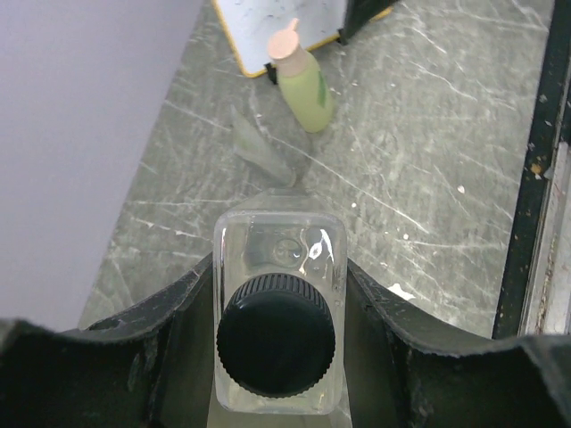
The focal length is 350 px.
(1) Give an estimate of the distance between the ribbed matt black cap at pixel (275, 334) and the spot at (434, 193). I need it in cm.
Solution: 48.7
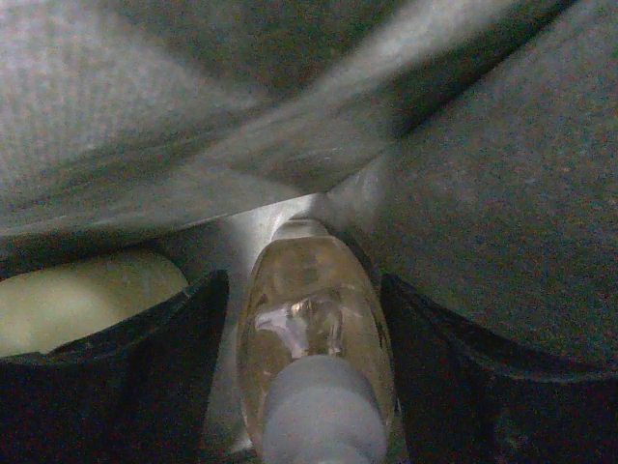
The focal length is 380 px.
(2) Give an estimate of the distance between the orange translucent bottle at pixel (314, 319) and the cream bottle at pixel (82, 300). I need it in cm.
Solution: 10.0
